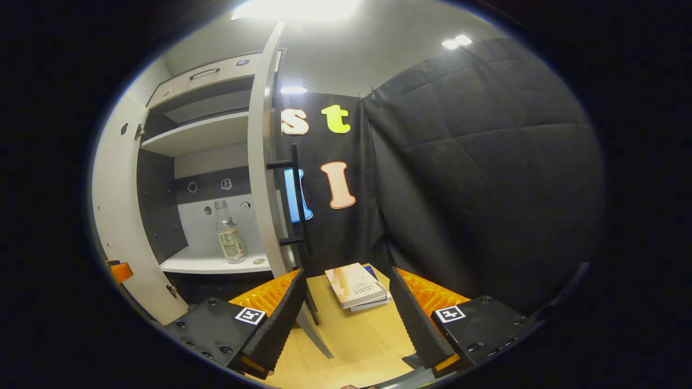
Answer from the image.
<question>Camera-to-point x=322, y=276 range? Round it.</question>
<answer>Approximately 90cm.</answer>
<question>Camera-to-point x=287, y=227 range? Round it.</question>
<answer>Approximately 40cm.</answer>
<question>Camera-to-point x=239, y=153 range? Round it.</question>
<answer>Approximately 60cm.</answer>
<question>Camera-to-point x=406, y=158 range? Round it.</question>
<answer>Approximately 89cm.</answer>
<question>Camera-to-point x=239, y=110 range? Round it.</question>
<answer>Approximately 55cm.</answer>
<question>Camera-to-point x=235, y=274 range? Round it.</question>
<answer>Approximately 57cm.</answer>
